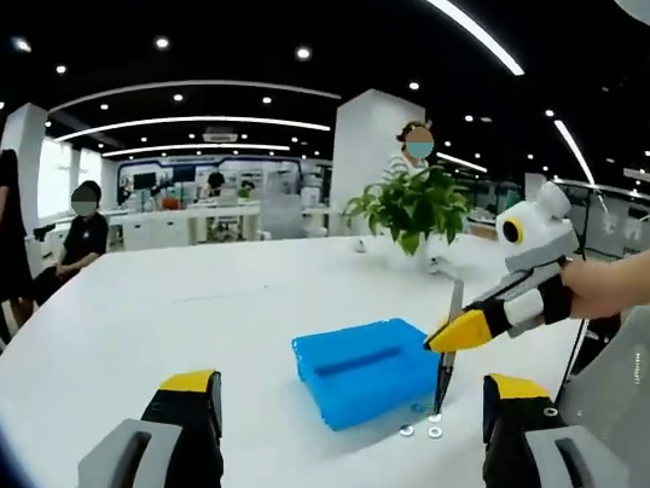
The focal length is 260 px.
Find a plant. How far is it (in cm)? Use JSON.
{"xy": [417, 204], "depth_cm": 69.5}
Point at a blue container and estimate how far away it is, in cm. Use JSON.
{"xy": [360, 372], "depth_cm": 31.5}
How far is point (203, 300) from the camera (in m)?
0.483
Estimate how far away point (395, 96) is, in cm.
325.7
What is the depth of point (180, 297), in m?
0.474
